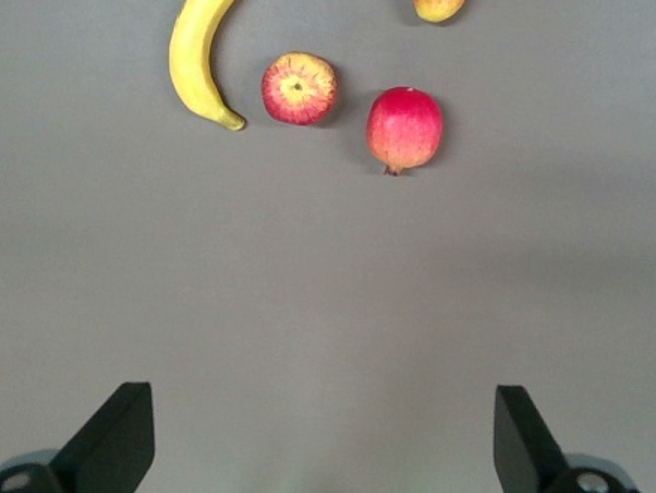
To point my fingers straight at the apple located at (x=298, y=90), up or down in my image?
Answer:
up
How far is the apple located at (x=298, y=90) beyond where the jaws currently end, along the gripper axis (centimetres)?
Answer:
roughly 39.9 centimeters
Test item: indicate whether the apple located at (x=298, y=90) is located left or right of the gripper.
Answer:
left
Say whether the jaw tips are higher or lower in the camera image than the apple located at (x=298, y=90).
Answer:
lower
